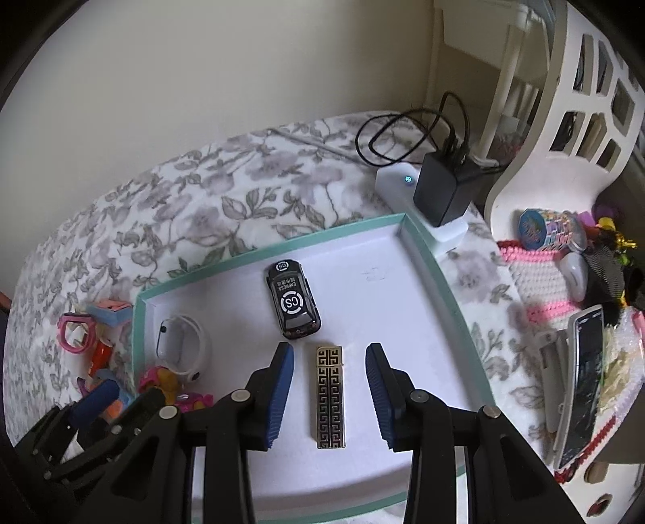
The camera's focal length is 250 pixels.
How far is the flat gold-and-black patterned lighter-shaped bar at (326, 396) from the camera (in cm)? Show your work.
True span ≈ 2.1 cm
Endpoints: (315, 397), (344, 396)
Span in the image = sqrt((344 - 315)^2 + (397 - 396)^2) = 29 px
Depth = focal length * true span / span in the image = 250 * 2.1 / 29 = 18.1 cm
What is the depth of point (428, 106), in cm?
38.6
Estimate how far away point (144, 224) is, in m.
0.293
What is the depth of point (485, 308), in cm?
20.7
